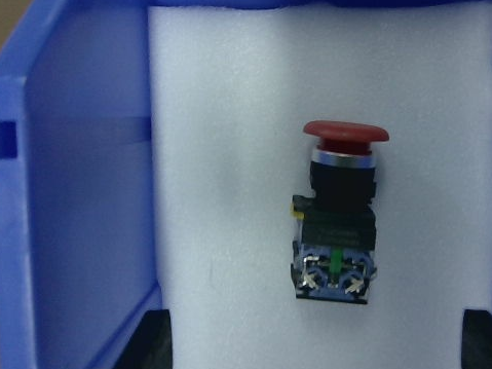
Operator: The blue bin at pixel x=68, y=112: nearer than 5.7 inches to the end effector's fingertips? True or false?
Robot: true
